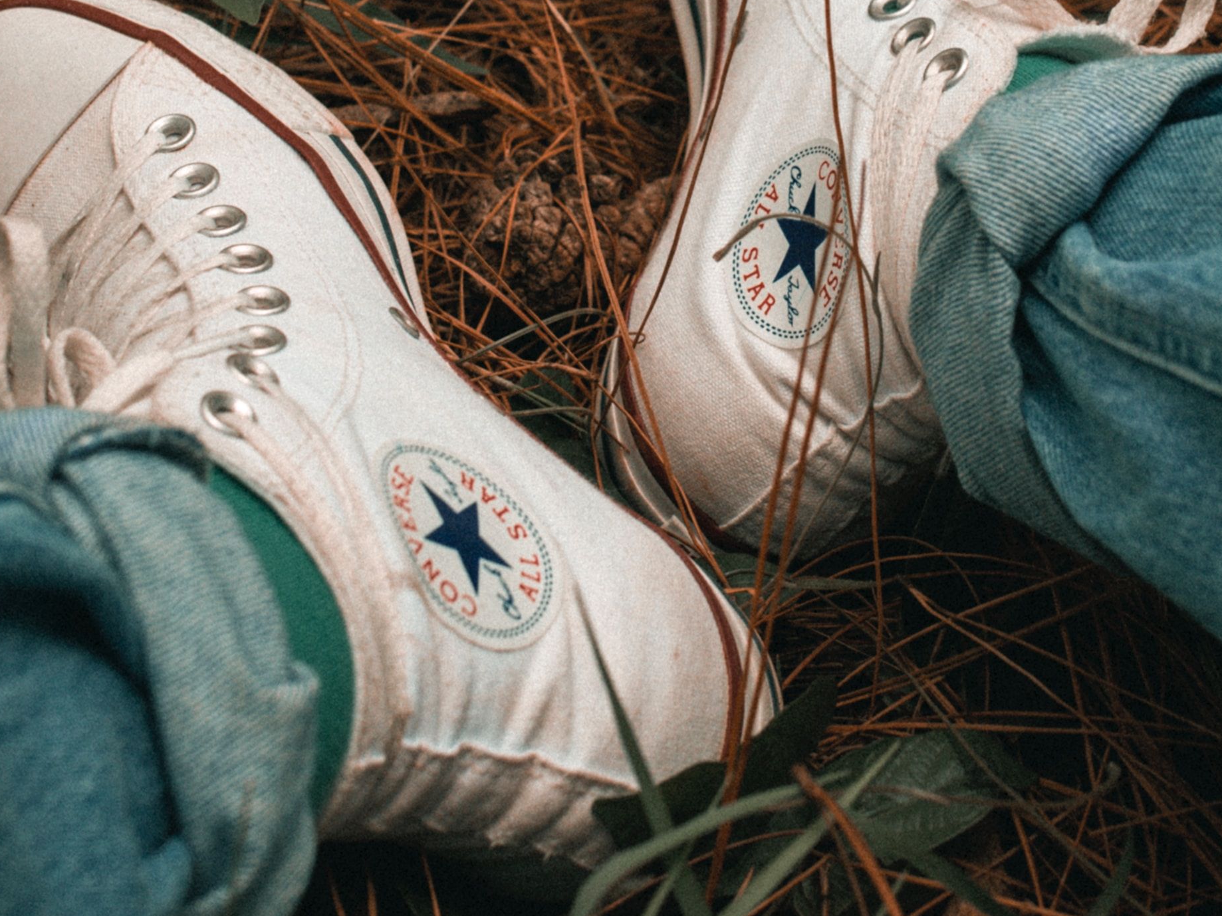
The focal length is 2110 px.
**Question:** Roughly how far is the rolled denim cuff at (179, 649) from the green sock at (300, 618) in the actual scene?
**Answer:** 0.046 m.

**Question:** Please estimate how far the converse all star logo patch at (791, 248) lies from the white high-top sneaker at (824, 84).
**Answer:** 0.053 m.

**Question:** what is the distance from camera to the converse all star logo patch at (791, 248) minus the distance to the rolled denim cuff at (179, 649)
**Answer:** 0.178 m.

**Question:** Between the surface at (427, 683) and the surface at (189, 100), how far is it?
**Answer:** 0.218 m.

